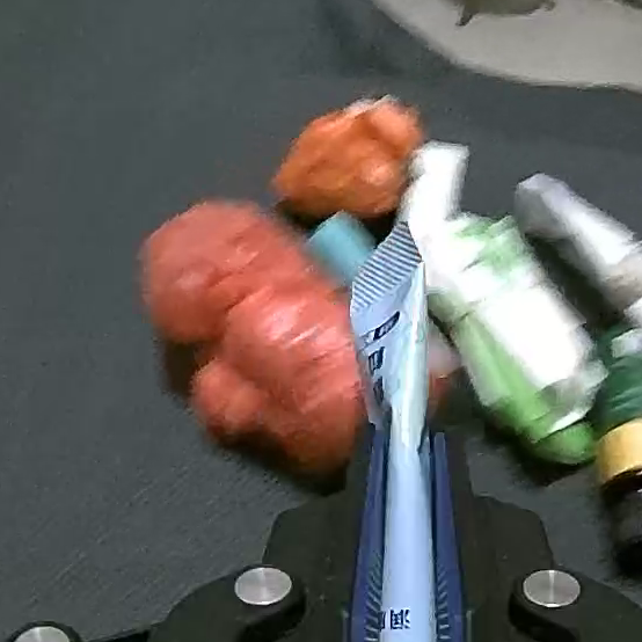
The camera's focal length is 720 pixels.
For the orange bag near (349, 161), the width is 41 mm.
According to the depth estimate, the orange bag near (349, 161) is 238 mm from the camera.
